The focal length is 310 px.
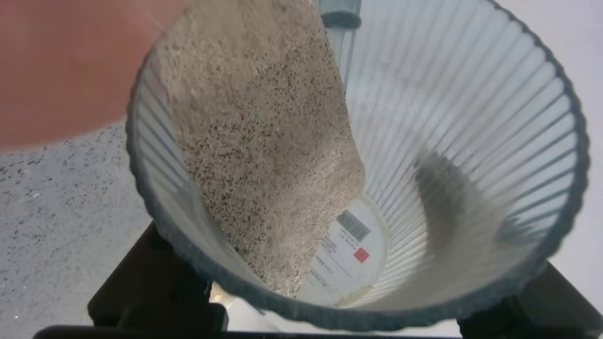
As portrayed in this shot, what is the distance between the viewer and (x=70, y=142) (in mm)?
200

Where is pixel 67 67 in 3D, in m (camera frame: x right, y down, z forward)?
(-0.078, -0.036, 0.102)

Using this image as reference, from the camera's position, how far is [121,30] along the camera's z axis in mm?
114

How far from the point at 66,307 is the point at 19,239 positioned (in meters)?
0.20

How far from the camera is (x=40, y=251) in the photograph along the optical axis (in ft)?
0.83

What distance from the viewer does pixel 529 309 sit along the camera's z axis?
2.74 inches

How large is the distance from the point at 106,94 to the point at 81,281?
13.53 inches

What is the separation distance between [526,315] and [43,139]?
5.35 inches

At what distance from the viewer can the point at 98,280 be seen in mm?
392

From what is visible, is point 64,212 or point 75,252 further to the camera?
point 75,252

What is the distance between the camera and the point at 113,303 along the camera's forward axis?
0.07 metres

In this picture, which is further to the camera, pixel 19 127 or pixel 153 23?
pixel 153 23

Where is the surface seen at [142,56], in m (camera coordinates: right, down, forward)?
(-0.060, -0.045, 0.116)

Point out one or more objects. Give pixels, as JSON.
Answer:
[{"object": "powder", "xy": [259, 150]}]

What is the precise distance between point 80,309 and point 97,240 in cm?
16.5

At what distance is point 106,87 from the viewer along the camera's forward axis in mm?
108

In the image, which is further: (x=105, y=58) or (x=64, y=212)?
(x=64, y=212)

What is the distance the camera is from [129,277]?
72 millimetres
